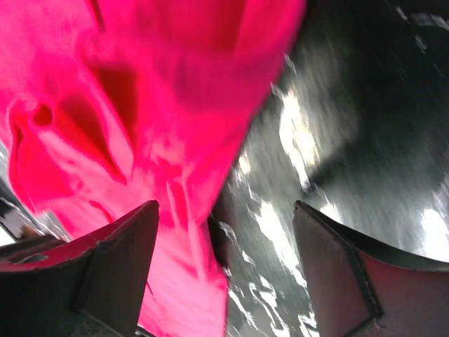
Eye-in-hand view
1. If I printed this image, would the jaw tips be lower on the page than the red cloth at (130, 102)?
Yes.
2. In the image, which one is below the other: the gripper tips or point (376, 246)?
In the image, point (376, 246) is below the gripper tips.
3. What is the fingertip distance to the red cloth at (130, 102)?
It's 3.1 inches.
